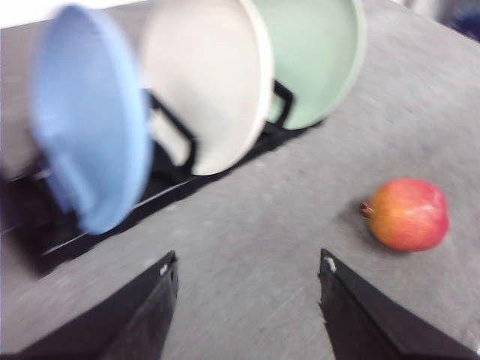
> Planning a pinch grasp: is the pomegranate at (x=406, y=211) narrower than the 2 in finger gap?
no
> How far into the scene is the blue plate at (x=91, y=108), counting from the camera in inches? Tell me briefly.
13.3 in or so.
> ok so the pale green plate at (x=317, y=35) and the pomegranate at (x=406, y=211), which one is further away from the camera in this shot
Tell me briefly.
The pale green plate lies farther out.
